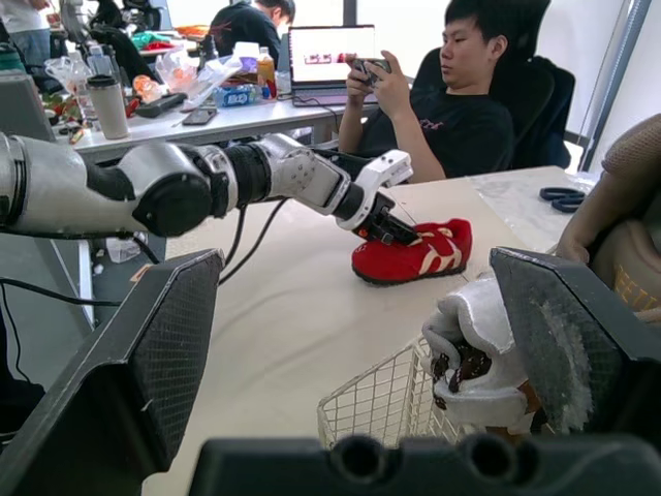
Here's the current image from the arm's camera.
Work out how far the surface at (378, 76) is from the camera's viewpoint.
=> Depth: 916 mm.
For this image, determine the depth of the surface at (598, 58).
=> I'd say 932 mm.
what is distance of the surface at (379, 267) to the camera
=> 501 mm from the camera.
